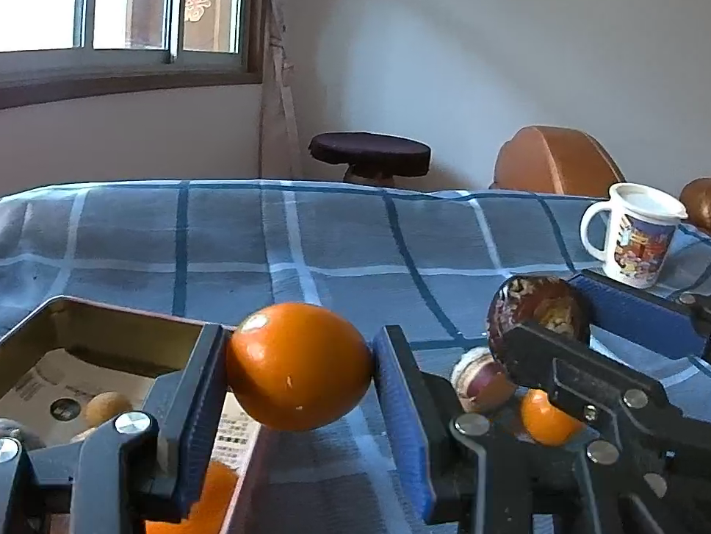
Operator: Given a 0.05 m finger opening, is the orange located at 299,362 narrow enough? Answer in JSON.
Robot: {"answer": true}
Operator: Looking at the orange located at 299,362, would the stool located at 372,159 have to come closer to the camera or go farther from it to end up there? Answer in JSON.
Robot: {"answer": "closer"}
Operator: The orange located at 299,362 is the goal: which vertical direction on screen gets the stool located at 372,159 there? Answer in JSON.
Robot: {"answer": "down"}
